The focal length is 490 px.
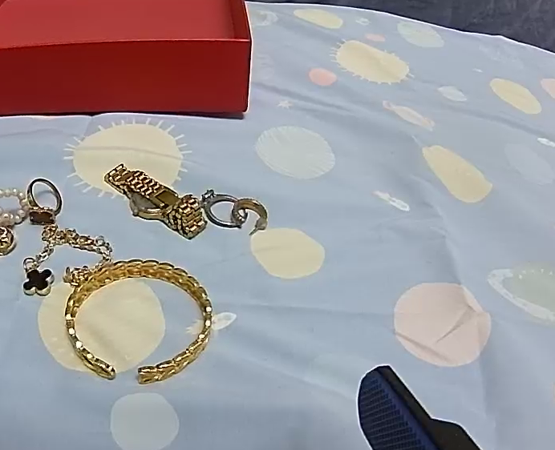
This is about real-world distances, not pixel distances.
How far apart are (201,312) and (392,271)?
93 millimetres

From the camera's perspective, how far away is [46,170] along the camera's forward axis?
0.798ft

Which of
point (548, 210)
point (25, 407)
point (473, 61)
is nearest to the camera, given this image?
point (25, 407)

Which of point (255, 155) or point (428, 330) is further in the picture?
point (255, 155)

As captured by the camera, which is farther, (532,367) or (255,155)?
(255,155)

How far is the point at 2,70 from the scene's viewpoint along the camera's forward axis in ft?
0.82

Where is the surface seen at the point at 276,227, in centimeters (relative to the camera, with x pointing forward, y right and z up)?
(24.1, -0.1, -0.1)

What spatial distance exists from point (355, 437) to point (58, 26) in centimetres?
39.0

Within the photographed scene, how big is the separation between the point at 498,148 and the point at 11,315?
0.32 m

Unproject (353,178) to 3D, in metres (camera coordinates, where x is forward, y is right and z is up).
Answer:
(0.277, 0.043, 0.026)

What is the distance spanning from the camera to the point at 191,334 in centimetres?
19.1

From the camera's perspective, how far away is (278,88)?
33.1 centimetres

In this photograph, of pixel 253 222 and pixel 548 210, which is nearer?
pixel 253 222

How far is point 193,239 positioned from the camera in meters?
0.23

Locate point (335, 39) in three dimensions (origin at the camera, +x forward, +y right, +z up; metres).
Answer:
(0.401, 0.055, 0.156)

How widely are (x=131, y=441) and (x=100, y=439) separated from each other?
0.01m

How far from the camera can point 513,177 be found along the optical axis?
30.5cm

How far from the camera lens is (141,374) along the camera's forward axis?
17.4 centimetres

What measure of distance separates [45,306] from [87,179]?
8.2 centimetres

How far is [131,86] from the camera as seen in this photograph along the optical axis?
0.27 meters

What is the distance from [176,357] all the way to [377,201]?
14.0 cm

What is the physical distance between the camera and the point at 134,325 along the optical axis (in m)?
0.19

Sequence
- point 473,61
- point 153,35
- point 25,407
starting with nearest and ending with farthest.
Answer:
point 25,407, point 153,35, point 473,61
